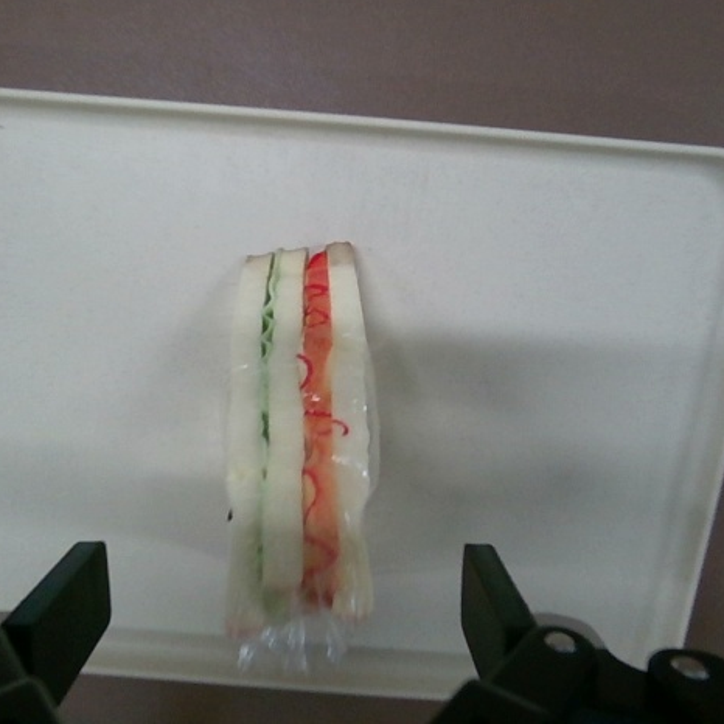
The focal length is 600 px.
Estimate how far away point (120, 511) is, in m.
0.286
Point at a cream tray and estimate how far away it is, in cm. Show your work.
Location: (580, 367)
Endpoints: (278, 686), (323, 116)
Apparent size = √((323 - 278)² + (686 - 116)²) = 572 px
Real size ≈ 27.1 cm
Depth = focal length · real size / apparent size = 600 · 27.1 / 572 = 28.4 cm
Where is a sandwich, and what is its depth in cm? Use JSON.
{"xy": [299, 445], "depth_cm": 20.2}
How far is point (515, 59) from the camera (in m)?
0.242
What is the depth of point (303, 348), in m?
0.221
